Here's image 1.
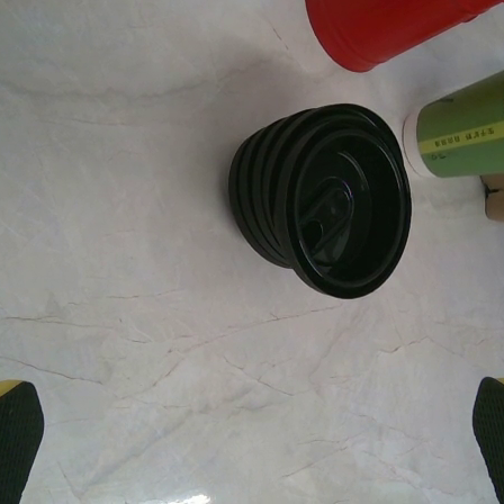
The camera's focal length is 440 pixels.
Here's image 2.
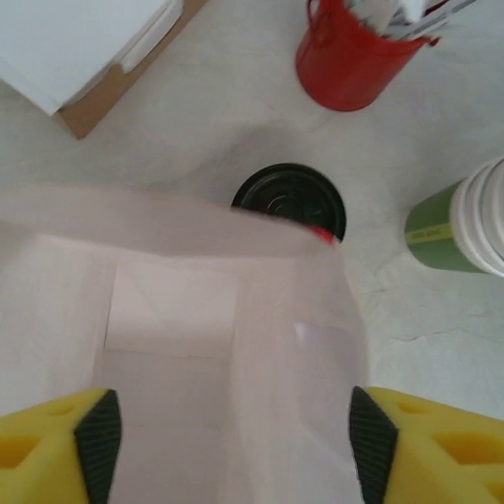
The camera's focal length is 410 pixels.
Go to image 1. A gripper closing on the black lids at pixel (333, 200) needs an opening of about 9.9 centimetres.
